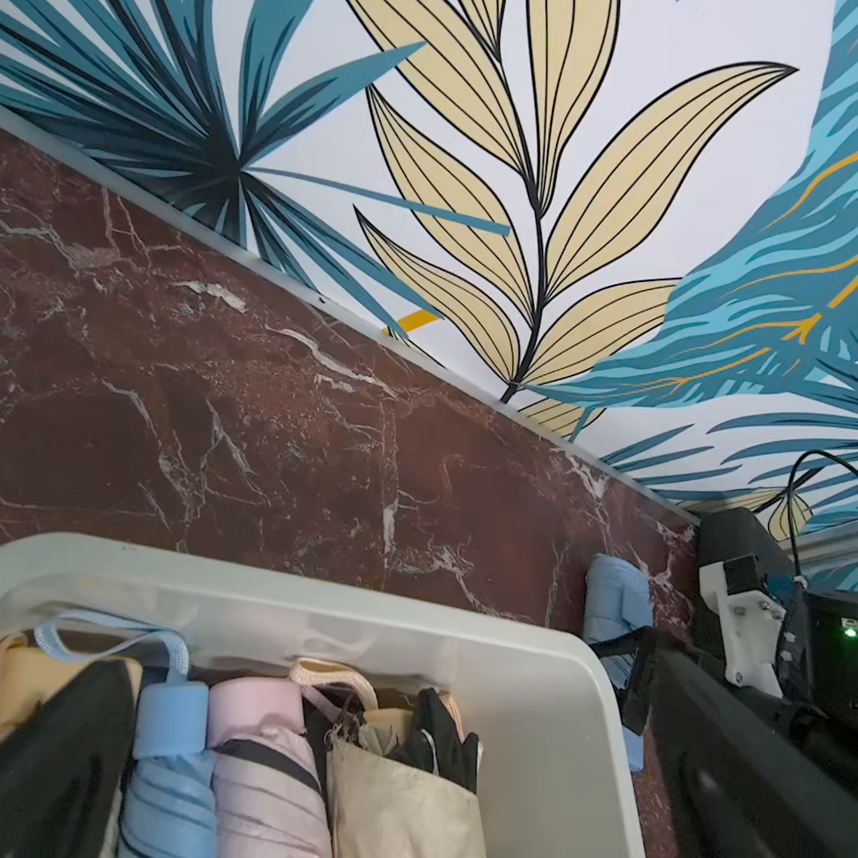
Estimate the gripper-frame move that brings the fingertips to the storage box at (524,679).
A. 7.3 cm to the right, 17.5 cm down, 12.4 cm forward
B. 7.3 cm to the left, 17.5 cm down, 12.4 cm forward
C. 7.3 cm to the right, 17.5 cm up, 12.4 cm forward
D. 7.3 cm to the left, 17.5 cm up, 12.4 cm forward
A
